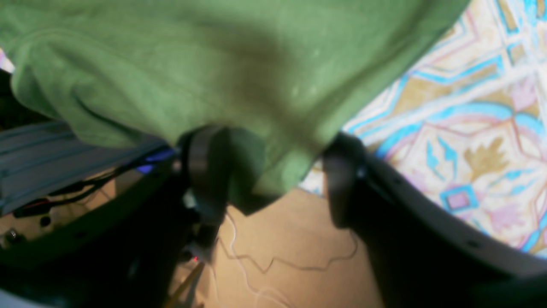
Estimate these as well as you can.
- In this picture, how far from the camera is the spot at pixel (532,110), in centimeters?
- 8.5cm
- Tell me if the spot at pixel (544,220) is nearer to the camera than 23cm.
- yes
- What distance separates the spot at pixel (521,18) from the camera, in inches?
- 3.0in
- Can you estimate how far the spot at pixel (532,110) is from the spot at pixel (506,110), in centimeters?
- 0.8cm
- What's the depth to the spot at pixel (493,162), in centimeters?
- 9.4cm
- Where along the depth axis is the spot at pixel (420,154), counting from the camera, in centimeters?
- 10.2cm
